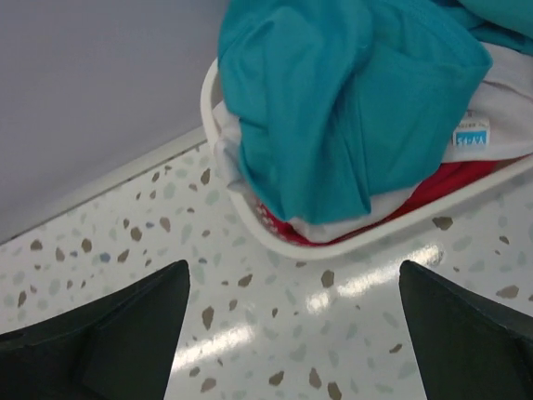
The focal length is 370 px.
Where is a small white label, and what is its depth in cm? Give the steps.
Position in the image: (472, 132)
Edge pixels: (470, 111), (470, 151)
Apparent size = 151 - 111 = 40 px
Real size ≈ 2.9 cm
Distance = focal length × real size / apparent size = 370 × 2.9 / 40 = 26.8 cm
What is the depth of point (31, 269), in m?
0.467
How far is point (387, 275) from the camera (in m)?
0.373
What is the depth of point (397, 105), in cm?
25.6
